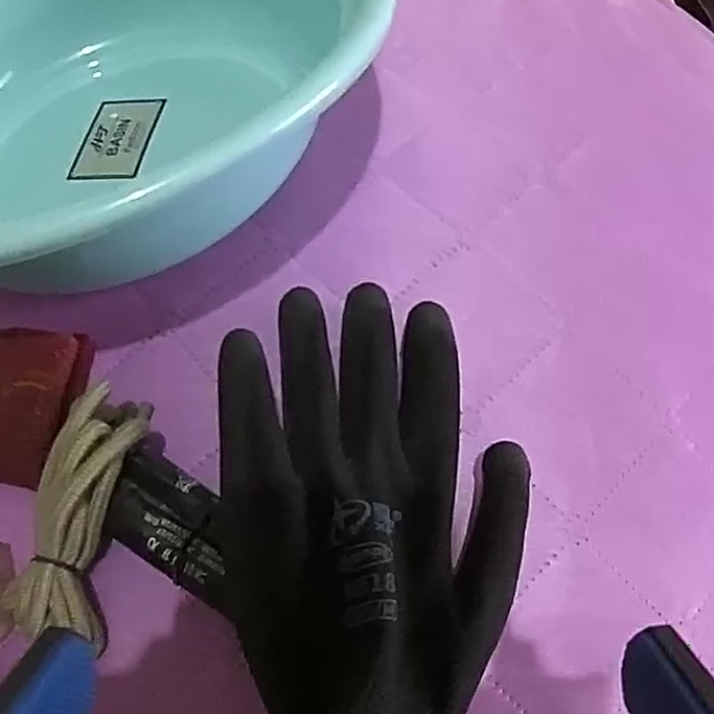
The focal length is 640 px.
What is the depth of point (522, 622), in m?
0.221
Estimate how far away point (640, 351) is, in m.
0.253
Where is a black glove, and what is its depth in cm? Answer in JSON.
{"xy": [365, 639], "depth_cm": 17.2}
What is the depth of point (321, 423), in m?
0.195
